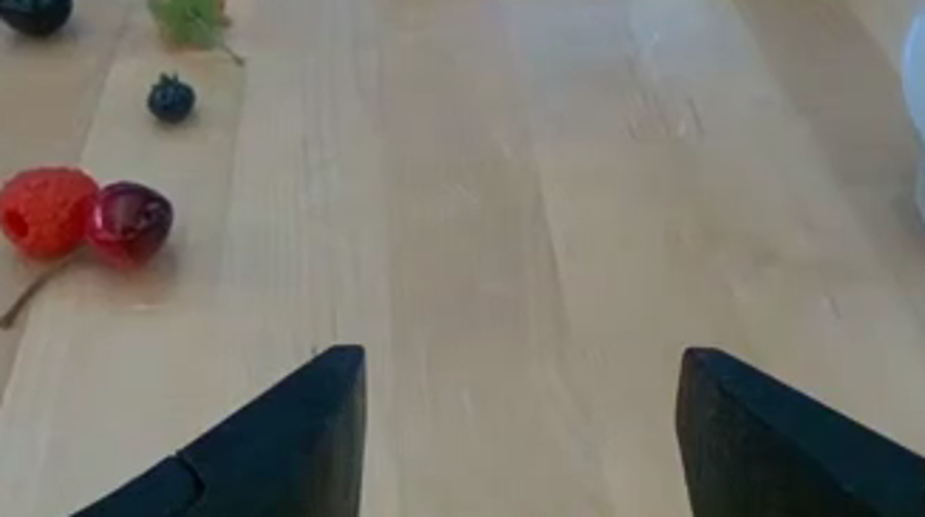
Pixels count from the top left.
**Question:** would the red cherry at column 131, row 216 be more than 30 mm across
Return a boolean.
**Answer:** False

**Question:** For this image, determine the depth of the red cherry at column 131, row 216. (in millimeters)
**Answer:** 239

